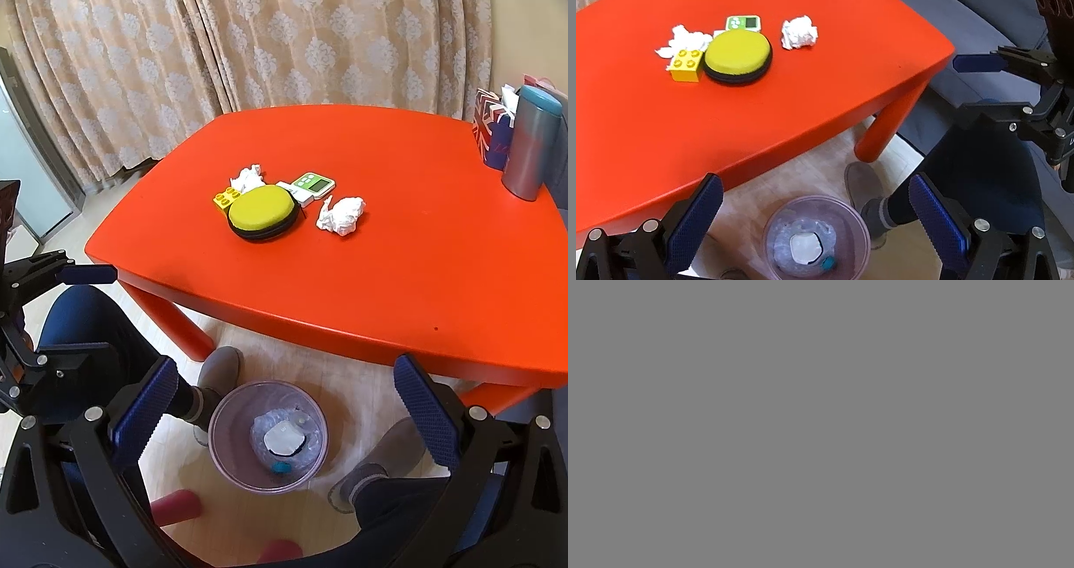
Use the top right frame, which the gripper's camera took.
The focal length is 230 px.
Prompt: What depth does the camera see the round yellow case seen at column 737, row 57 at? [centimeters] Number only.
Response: 22.0

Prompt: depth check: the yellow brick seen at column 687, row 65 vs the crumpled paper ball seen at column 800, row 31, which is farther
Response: crumpled paper ball

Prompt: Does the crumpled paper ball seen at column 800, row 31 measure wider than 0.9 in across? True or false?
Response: true

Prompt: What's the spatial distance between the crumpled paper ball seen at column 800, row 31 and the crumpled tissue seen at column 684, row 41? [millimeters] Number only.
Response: 143

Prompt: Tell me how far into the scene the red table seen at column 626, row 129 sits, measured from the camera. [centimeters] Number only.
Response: 17.3

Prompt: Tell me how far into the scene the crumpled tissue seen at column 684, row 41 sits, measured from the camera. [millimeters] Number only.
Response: 236

